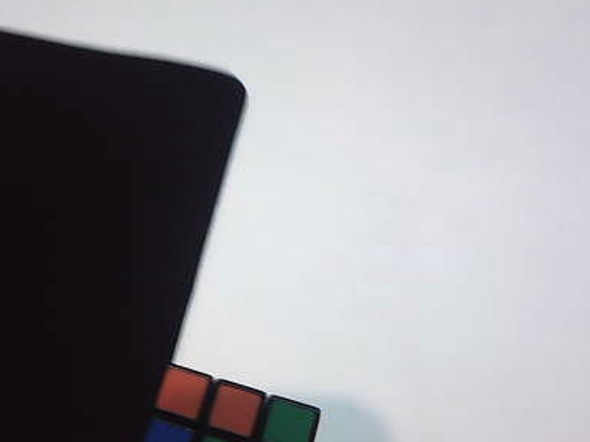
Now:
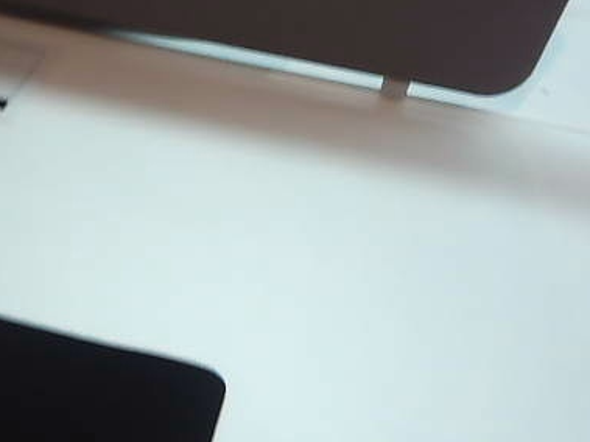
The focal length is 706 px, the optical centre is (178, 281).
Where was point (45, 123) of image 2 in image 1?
out of view
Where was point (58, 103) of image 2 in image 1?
out of view
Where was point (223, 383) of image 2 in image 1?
[242, 87]
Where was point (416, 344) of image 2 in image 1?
[491, 14]
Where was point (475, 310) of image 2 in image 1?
out of view
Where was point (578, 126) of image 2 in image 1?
out of view
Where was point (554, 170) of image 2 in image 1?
out of view
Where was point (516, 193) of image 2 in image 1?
out of view
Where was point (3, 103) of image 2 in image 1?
out of view
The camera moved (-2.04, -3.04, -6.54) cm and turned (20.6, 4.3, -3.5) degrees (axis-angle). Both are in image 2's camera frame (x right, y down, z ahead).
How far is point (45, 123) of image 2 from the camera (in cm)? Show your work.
In image 1: out of view, so can't triangulate
Depth ≈ 59.7 cm
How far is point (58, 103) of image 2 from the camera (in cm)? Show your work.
In image 1: out of view, so can't triangulate
Depth ≈ 61.6 cm
